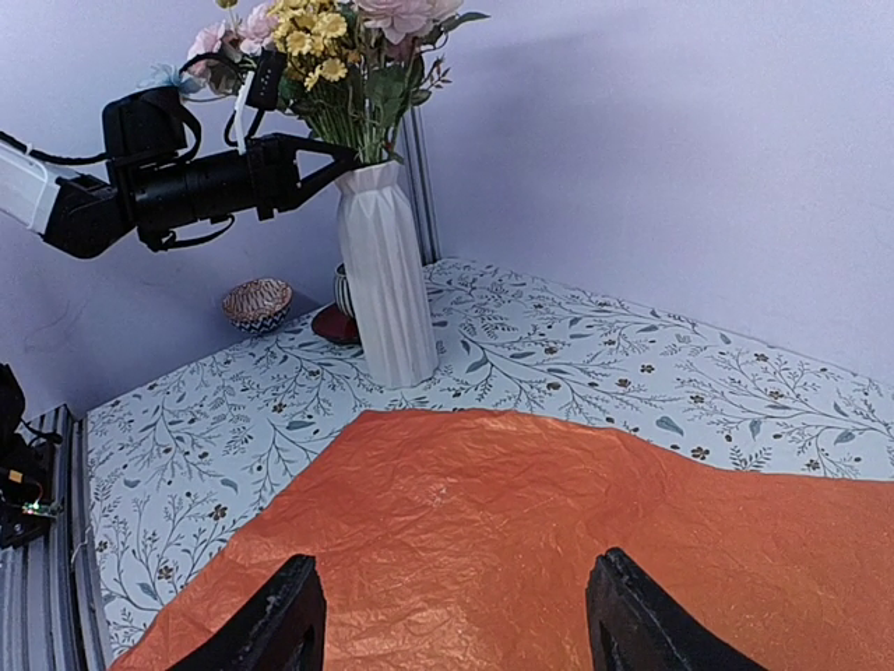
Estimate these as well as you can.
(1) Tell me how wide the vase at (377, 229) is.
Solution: 7.7 cm
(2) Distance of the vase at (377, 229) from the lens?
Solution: 45.2 cm
